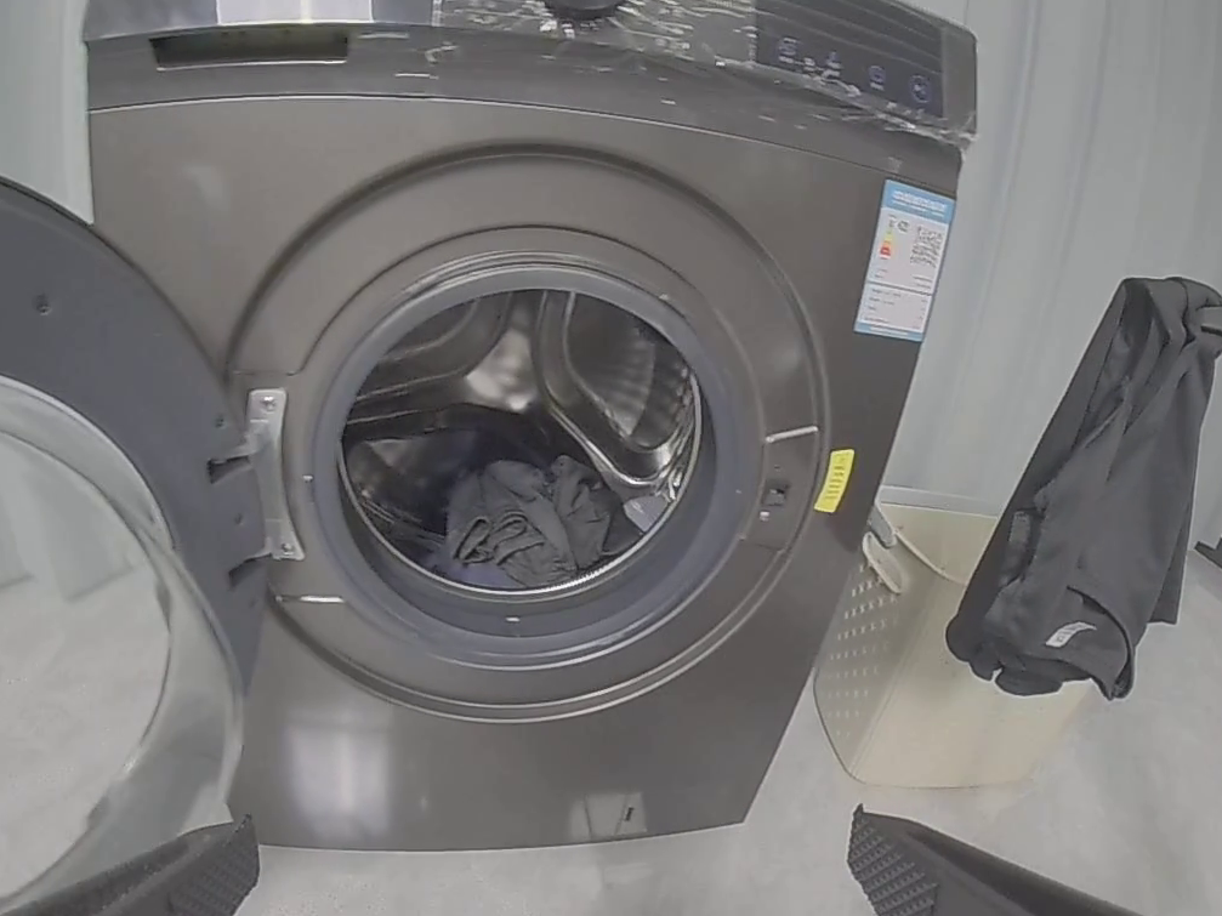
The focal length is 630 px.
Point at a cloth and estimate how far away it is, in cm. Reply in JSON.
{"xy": [521, 528], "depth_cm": 62.2}
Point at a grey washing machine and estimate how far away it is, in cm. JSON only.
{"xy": [472, 185], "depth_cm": 35.4}
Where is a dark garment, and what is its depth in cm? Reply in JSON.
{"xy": [1087, 553], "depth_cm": 34.0}
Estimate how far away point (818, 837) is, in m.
0.710
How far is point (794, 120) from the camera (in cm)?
34.3
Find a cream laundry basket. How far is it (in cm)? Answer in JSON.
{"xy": [909, 716], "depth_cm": 71.7}
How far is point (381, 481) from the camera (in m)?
0.759
